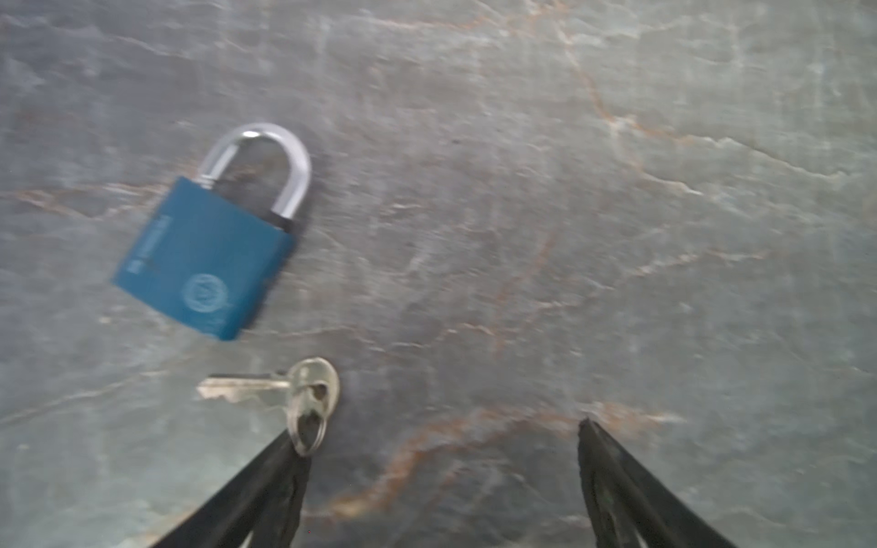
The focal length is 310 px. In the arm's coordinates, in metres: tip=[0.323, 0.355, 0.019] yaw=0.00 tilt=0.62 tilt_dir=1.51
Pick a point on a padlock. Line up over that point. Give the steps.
Padlock: pixel (202, 263)
Spot straight below the gripper: (439, 430)
Offset right in the image ≈ -0.069 m
Offset up in the image ≈ 0.049 m
Image right, in the arm's axes = (cos(yaw), sin(yaw)) = (cos(0.00), sin(0.00)) = (1.000, 0.000)
Image up, in the arm's axes = (-sin(yaw), cos(yaw)) = (0.000, 1.000)
Move = offset right × image right + offset up × image up = -0.069 × (1.000, 0.000) + 0.049 × (0.000, 1.000) = (-0.069, 0.049) m
New position = tip + move = (0.323, 0.355) + (-0.069, 0.049) = (0.254, 0.404) m
Length of the move = √((-0.069)² + 0.049²) = 0.085 m
Already lined up (within 0.02 m)? 0.085 ≥ 0.02, so no
